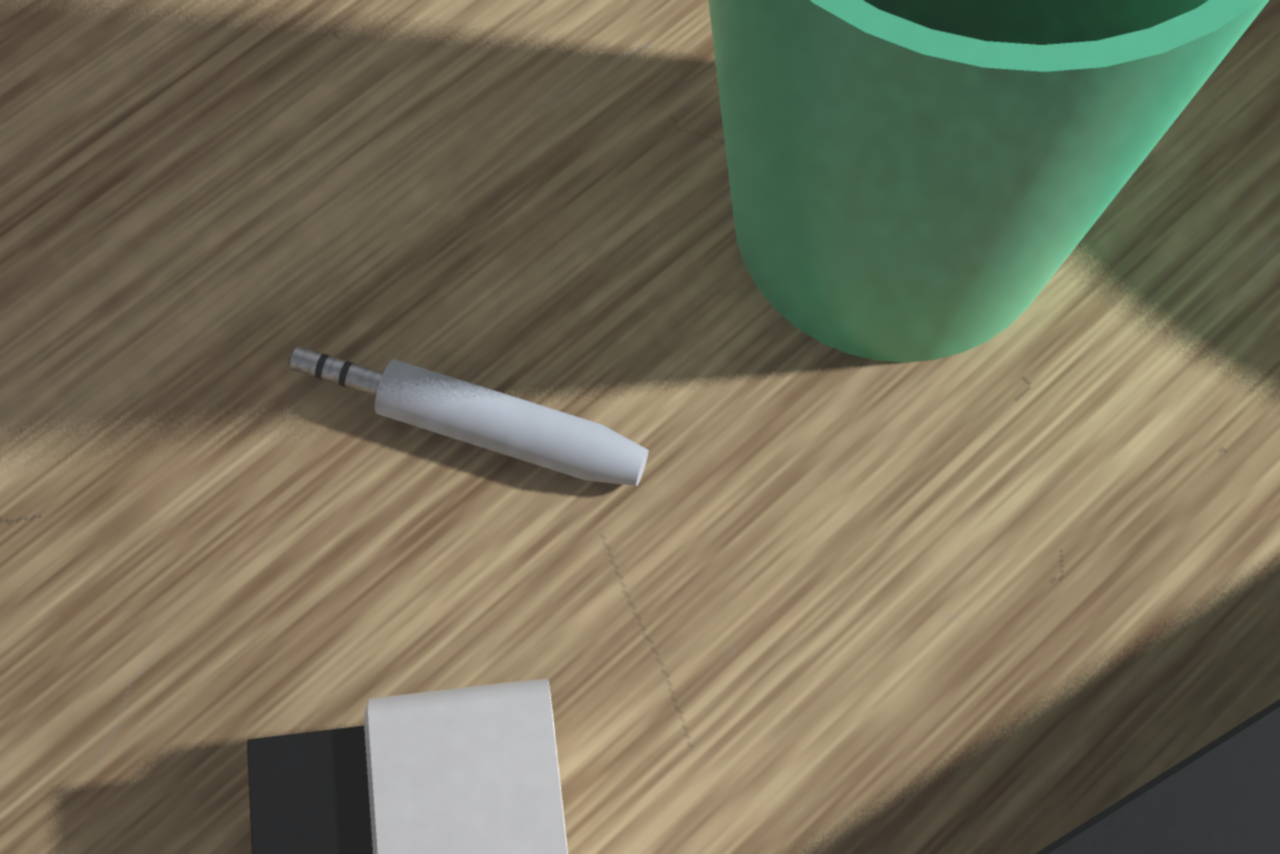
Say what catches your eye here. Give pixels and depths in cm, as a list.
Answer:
- plug (485, 418): 25.3 cm

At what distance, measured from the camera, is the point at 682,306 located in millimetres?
268

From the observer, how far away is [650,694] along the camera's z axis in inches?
9.70

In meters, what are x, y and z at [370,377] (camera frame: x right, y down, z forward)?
(-0.037, -0.007, 0.257)

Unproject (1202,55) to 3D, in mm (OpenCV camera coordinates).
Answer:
(56, -37, 187)

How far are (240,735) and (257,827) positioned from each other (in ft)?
0.07

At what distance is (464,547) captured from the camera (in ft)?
0.83

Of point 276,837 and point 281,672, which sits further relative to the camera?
point 281,672

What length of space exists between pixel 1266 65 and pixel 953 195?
102 millimetres

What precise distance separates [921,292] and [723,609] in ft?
0.16

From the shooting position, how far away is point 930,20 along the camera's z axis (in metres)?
0.27

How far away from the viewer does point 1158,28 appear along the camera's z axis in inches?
7.11

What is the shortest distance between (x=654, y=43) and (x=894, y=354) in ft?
0.21

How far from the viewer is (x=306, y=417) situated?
0.856 feet

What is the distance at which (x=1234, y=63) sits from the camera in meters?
0.28

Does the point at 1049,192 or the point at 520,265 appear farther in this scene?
the point at 520,265

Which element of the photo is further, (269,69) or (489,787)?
(269,69)

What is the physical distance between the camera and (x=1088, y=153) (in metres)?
0.20
